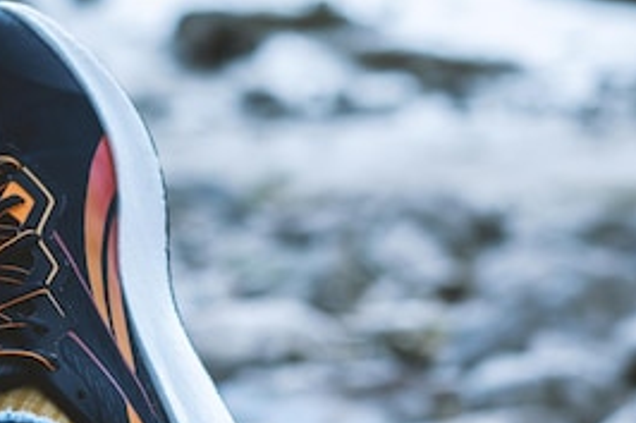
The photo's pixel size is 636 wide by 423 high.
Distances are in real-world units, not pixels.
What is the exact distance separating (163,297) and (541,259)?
316cm

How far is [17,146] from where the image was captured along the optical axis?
1841 mm

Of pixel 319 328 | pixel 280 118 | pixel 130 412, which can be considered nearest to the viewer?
pixel 130 412

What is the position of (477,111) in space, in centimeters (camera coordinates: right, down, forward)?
(98, -62, 872)

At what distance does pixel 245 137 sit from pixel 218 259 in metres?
2.96

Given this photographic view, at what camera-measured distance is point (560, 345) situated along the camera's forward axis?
12.7 feet

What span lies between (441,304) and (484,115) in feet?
13.3

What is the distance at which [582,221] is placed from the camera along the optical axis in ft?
19.6

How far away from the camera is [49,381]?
142 cm

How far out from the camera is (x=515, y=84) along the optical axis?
30.5ft

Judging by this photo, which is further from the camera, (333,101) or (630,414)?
(333,101)

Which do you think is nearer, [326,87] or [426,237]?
[426,237]

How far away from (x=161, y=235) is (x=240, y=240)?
3.80 metres

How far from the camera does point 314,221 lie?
5961mm

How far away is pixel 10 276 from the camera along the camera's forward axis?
164 centimetres

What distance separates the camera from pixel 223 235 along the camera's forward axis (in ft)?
18.8

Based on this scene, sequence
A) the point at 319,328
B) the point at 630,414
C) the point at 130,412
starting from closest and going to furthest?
the point at 130,412 < the point at 630,414 < the point at 319,328

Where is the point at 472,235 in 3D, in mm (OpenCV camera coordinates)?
(627, 99, 5731)

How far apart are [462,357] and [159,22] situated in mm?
7653

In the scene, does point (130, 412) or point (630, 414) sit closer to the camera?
point (130, 412)

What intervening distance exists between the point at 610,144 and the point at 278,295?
377 centimetres

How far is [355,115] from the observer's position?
340 inches

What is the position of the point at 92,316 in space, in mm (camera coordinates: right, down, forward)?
(-265, 123, 1624)
